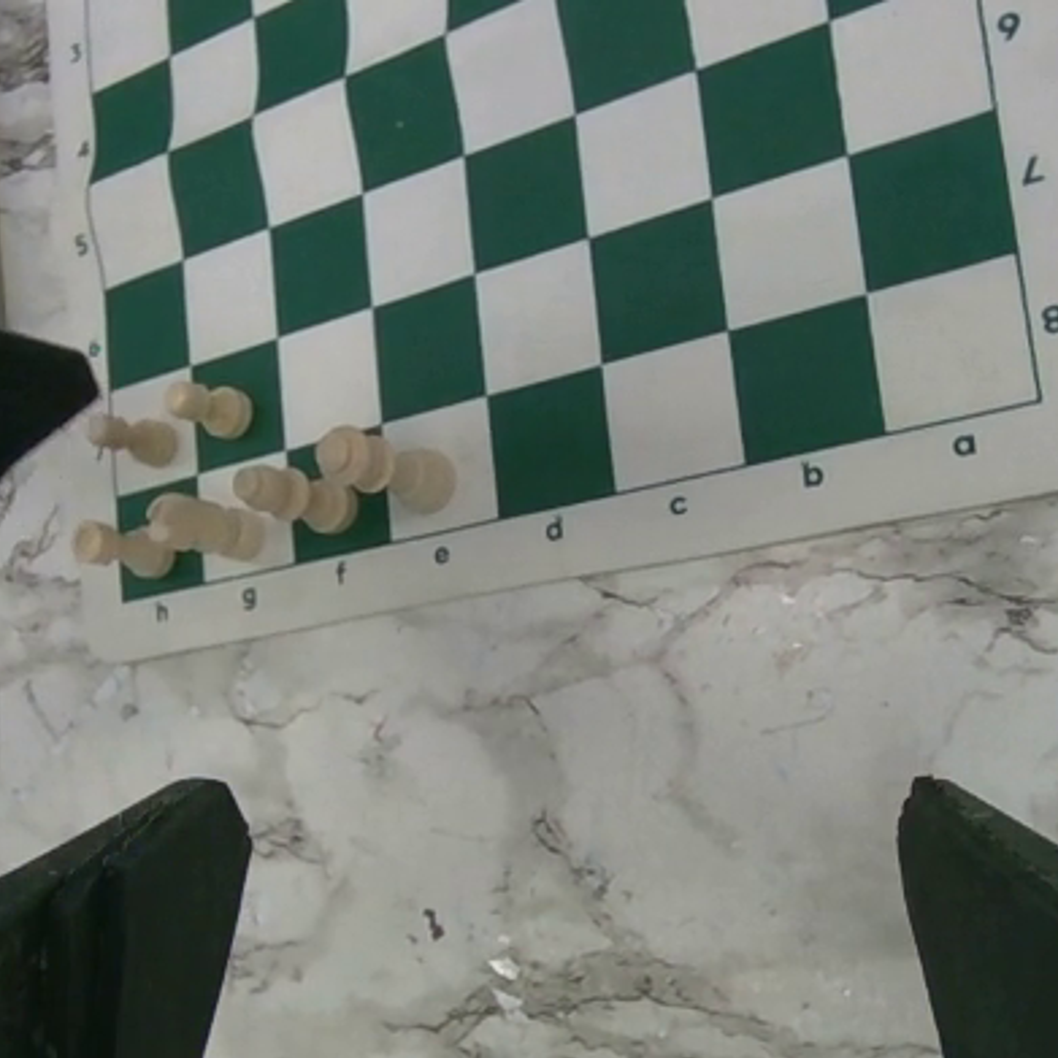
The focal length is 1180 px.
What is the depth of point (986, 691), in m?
0.281
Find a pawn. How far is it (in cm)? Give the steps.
Position in the image: (198, 404)
Endpoints: (170, 385), (248, 423)
Size in the image = √((248 − 170)² + (423 − 385)²) = 87 px
Physical size ≈ 2.6 cm
Depth = focal length × physical size ÷ size in the image = 1180 × 2.6 ÷ 87 = 35.3 cm
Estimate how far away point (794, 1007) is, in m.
0.297
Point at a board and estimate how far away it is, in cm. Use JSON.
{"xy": [669, 250], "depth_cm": 31.9}
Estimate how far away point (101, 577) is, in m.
0.403
